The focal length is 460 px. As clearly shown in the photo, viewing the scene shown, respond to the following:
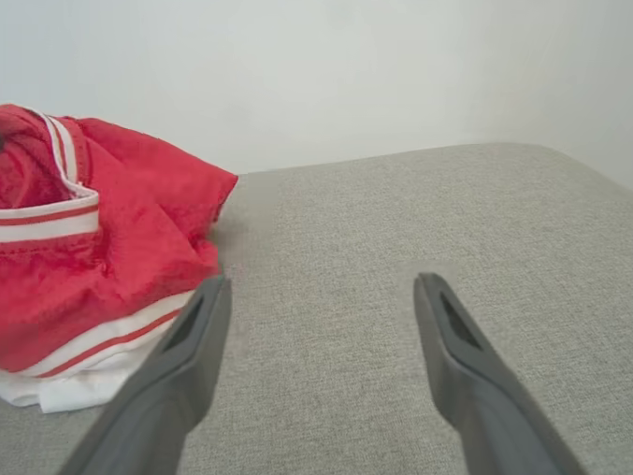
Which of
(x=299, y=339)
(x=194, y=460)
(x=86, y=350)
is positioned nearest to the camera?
(x=194, y=460)

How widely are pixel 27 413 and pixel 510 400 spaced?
10.12 inches

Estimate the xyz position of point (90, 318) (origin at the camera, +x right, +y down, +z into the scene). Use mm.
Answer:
(-115, 41, 234)

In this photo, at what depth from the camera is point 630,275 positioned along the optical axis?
287mm

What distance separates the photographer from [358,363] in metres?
0.24

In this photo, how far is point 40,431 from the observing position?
22.7 centimetres

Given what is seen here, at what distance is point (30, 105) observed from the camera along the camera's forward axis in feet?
2.08

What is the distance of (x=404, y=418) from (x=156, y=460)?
17.0 centimetres

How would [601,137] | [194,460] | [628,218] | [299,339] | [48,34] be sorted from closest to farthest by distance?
[194,460], [299,339], [628,218], [48,34], [601,137]

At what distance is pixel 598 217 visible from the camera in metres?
0.36

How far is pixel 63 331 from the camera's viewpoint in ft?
0.75

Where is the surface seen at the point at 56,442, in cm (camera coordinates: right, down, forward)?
(-12.8, 10.1, 22.1)

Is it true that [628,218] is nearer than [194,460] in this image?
No

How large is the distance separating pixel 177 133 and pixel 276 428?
1.779 feet

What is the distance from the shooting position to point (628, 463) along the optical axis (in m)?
0.18

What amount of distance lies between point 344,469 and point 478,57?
0.64 meters

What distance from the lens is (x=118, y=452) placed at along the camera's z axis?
6.5cm

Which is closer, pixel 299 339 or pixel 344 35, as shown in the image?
pixel 299 339

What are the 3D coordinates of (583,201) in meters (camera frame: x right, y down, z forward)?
(0.233, -0.032, 0.386)

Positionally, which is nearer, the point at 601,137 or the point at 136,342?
the point at 136,342

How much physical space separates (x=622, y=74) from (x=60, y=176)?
79.6cm

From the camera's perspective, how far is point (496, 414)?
0.07m

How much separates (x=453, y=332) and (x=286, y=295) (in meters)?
0.22
